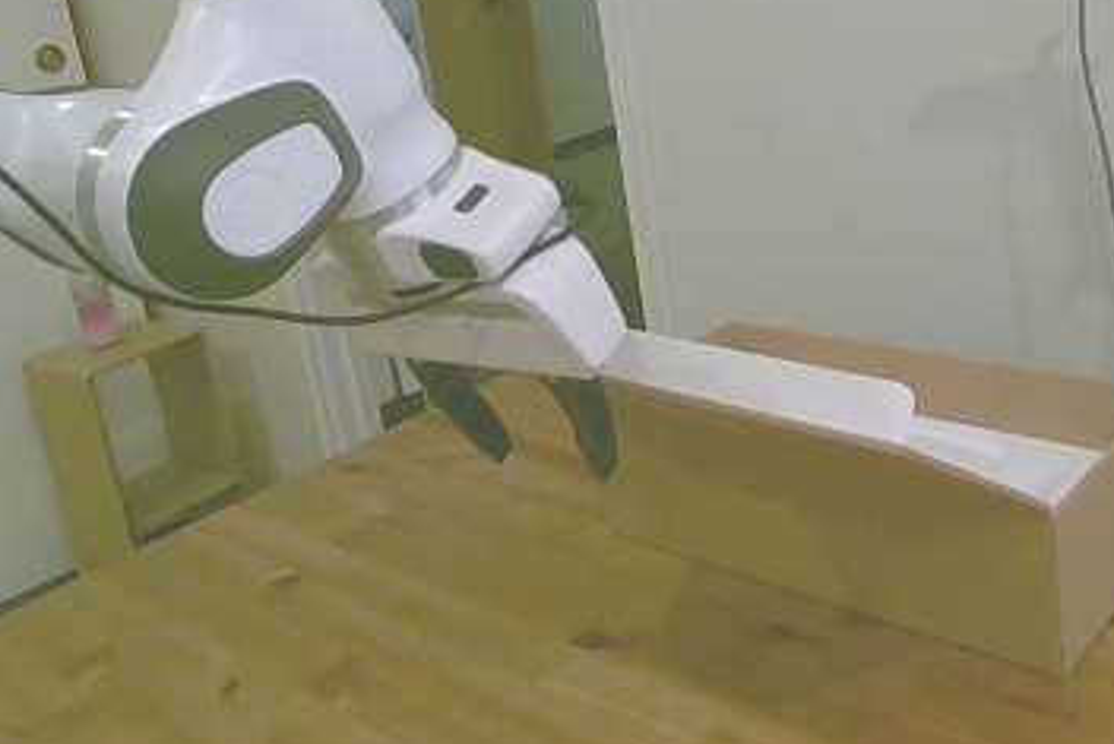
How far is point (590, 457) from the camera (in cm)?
73.0
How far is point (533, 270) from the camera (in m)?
0.628
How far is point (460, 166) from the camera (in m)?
0.649
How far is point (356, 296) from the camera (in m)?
0.730
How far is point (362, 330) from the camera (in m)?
0.747
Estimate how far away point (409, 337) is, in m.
0.725
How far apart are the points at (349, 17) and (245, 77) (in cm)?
5.9
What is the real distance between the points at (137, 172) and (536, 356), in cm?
22.6
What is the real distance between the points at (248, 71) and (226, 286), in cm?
9.7
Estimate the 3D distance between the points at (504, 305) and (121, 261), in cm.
18.7
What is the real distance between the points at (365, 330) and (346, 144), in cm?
19.6
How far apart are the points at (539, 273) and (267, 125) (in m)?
0.151
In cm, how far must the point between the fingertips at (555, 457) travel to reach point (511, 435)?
4.1
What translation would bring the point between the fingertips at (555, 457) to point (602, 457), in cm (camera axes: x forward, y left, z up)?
-4.0, -3.3, 0.7
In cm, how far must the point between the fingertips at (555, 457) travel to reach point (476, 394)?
6.3
